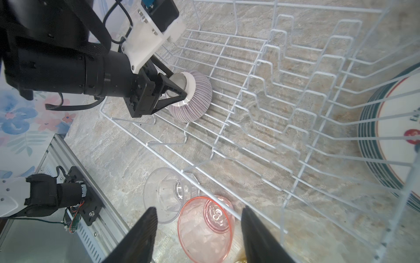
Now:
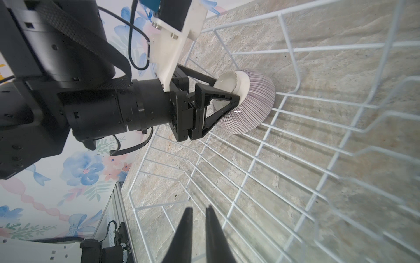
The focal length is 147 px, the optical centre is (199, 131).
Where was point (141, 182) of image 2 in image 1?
[95, 124]
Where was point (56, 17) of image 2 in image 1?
out of view
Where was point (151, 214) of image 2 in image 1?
[112, 147]
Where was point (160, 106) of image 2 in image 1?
moved
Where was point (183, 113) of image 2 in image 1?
moved
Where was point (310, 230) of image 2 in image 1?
[238, 114]
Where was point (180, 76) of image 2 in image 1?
moved
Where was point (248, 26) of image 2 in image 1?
out of view
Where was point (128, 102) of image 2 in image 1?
moved
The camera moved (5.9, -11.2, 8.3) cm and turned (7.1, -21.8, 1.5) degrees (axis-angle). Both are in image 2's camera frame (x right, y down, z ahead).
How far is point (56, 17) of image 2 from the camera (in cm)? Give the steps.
Match in image 1: out of view, so can't triangulate
Depth by eye: about 9.9 cm
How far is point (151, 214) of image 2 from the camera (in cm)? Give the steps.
Match in image 1: (112, 147)
Lens distortion: small, but non-square pixels can throw off triangulation
Depth by eye: about 41.9 cm
